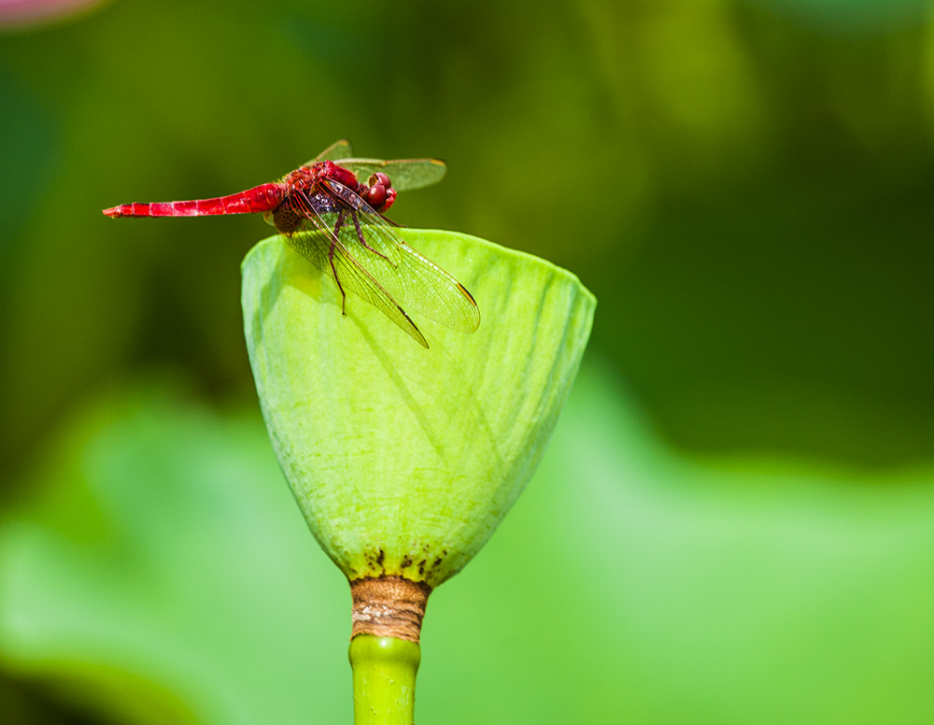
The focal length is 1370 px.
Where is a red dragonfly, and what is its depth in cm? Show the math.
Location: (347, 233)
Endpoints: (104, 210), (479, 314)
Apparent size = √((479 - 104)² + (314 - 210)²) = 389 px
True size ≈ 5.8 cm
Depth = focal length · true size / apparent size = 1370 · 5.8 / 389 = 20.4 cm
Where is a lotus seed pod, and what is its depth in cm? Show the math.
Location: (410, 405)
Endpoints: (326, 551), (502, 248)
Apparent size = √((502 - 326)² + (551 - 248)²) = 350 px
True size ≈ 4.5 cm
Depth = focal length · true size / apparent size = 1370 · 4.5 / 350 = 17.6 cm
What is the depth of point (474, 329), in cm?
17.5
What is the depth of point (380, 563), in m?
0.173
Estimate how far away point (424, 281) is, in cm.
17.7
